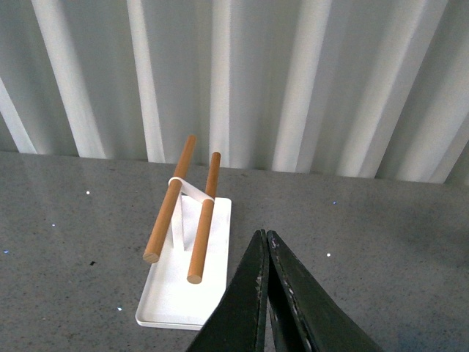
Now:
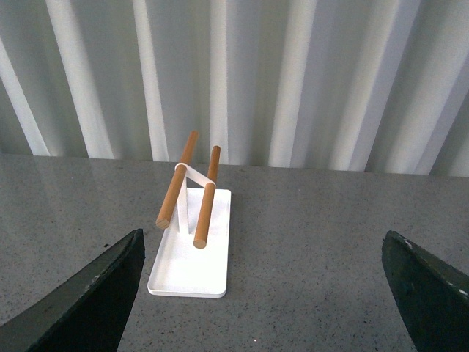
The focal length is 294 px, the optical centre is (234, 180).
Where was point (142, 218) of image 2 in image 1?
[133, 230]
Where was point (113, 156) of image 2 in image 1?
[105, 156]
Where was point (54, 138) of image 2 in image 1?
[41, 136]
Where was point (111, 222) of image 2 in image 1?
[99, 235]
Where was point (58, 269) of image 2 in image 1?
[37, 292]
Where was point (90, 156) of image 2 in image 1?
[80, 155]
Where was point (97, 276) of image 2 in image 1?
on the gripper
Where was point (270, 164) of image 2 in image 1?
[274, 168]
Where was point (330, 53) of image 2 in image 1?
[346, 50]
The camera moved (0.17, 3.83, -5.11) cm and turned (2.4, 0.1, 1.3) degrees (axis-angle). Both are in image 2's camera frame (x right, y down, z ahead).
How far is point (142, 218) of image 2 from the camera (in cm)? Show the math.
Match in image 1: (133, 230)
Lens distortion: small
Corrected for the turn = (133, 230) rotated by (-2.4, -0.1, -1.3) degrees = (133, 245)
Parallax in y = 245 - 218 = 27 px
Pixels from centre = 245 - 180 = 65 px
Depth = (focal length · move down - pixels from centre · move ahead) / parallax = (294 · 3.83 - 65 · (-5.11)) / 27 = (1126.02 - (-332.15)) / 27 = 1458.17 / 27 = 54.0 cm
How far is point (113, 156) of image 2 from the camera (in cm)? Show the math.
Match in image 1: (105, 156)
Lens distortion: small
Corrected for the turn = (105, 156) rotated by (-2.4, -0.1, -1.3) degrees = (104, 171)
Parallax in y = 171 - 156 = 15 px
Pixels from centre = 171 - 180 = -9 px
Depth = (focal length · move down - pixels from centre · move ahead) / parallax = (294 · 3.83 - (-9) · (-5.11)) / 15 = (1126.02 - 45.99) / 15 = 1080.03 / 15 = 72.0 cm
